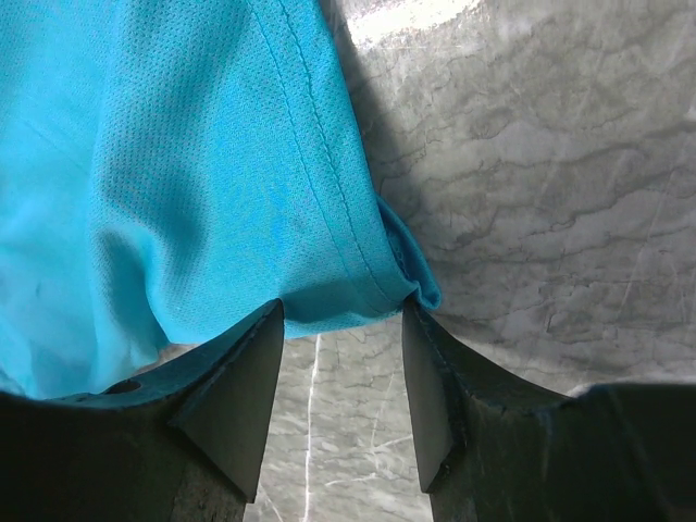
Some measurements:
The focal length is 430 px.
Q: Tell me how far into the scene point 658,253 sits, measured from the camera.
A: 10 cm.
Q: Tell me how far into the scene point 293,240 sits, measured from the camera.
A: 14 cm.
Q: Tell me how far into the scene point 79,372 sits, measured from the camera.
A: 28 cm.
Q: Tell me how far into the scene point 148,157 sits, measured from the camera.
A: 14 cm.
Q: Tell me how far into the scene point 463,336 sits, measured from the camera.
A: 14 cm.
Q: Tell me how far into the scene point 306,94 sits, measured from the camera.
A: 12 cm.
